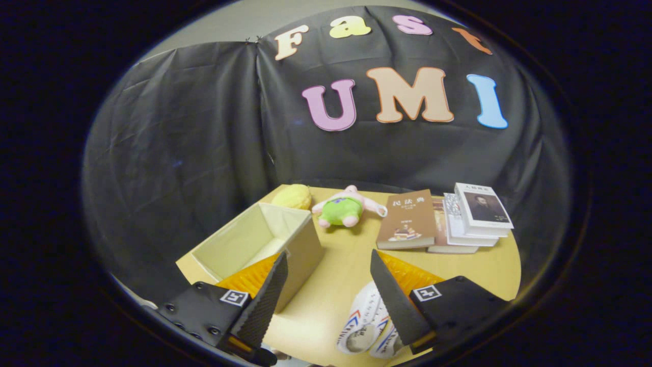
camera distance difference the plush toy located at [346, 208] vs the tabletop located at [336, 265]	9cm
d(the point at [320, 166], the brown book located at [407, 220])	65cm
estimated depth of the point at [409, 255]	38cm
